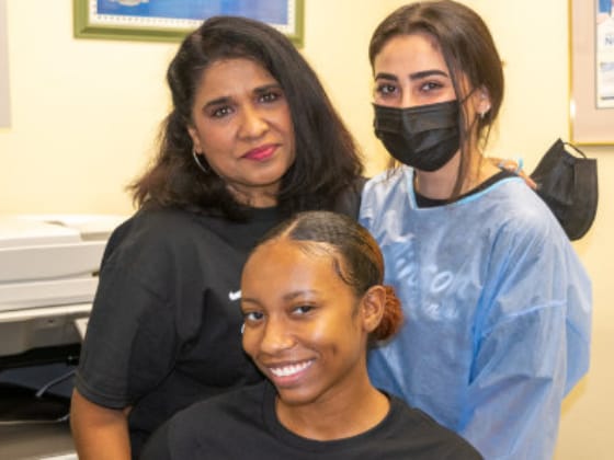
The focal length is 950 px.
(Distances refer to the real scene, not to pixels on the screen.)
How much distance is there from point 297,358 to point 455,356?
26 cm

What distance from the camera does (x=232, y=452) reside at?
1301 mm

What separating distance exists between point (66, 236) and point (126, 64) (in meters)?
0.98

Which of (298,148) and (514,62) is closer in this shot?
(298,148)

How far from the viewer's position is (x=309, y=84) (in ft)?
5.01

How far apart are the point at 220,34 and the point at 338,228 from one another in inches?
14.8

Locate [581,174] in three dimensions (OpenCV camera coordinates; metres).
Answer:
(0.53, -0.11, 1.83)

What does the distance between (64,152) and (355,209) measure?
145 cm

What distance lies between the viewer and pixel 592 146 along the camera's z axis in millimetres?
2776

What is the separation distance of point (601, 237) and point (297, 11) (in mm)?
1264

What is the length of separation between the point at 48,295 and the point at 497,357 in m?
1.12

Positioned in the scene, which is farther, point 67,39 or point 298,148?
point 67,39

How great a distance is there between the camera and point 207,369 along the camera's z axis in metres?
1.47

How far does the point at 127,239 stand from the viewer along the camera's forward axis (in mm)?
1457

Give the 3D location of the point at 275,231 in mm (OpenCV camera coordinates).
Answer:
(-45, 2, 1369)

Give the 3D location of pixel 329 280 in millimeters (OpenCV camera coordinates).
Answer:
(30, 69, 1292)

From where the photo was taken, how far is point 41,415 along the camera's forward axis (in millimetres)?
2174

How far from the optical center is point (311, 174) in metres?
1.58

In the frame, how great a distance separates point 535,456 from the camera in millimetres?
1362

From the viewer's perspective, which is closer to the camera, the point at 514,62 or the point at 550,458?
the point at 550,458

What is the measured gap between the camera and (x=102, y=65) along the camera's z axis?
2.89m

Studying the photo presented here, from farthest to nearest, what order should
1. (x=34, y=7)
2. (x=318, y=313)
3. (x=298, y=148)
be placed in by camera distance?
1. (x=34, y=7)
2. (x=298, y=148)
3. (x=318, y=313)

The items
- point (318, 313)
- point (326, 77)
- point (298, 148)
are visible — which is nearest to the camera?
point (318, 313)
